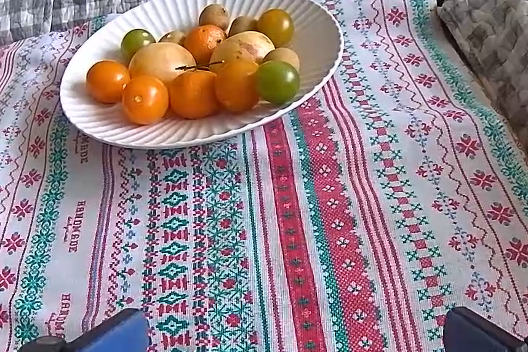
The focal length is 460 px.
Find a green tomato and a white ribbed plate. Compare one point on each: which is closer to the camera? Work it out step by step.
Green tomato: at (276, 80), depth ≈ 26.3 cm
White ribbed plate: at (317, 41), depth ≈ 32.1 cm
Depths: 26.3 < 32.1
Closer: green tomato
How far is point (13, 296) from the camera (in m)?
0.23
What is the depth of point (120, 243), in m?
0.26
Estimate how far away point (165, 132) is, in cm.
27.8
